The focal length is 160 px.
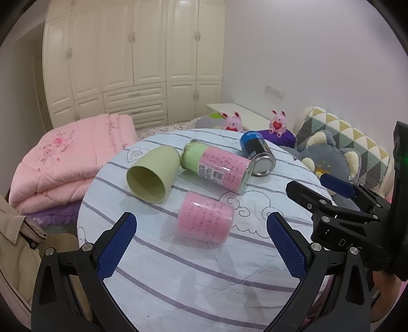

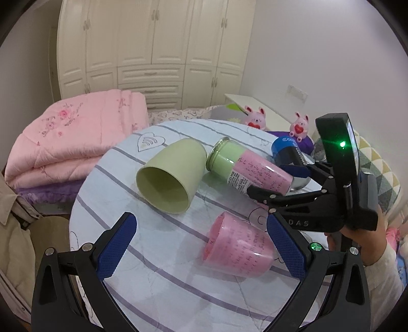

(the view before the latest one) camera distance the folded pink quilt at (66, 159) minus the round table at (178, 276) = 0.452 meters
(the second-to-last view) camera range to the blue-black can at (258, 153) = 0.307 meters
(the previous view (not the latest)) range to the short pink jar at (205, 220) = 0.186 meters
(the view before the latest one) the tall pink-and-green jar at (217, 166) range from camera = 0.275 meters
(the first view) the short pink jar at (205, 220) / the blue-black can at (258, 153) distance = 0.191 meters
